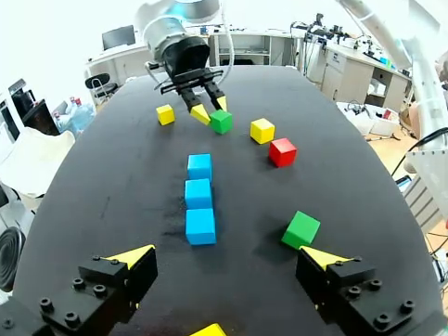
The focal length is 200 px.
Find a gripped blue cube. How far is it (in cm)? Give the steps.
Position in the image: (199, 219)
Endpoints: (200, 209), (200, 244)
Size in the image = 244 - 209 = 35 px
Actual size: about 4.0 cm
Depth = focal length * actual size / size in the image = 200 * 4.0 / 35 = 22.9 cm
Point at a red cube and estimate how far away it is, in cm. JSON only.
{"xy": [282, 150], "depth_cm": 27.8}
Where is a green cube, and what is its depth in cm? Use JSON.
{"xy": [302, 229], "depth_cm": 19.4}
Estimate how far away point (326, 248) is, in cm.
20.4
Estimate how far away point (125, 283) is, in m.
0.067
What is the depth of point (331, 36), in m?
1.472
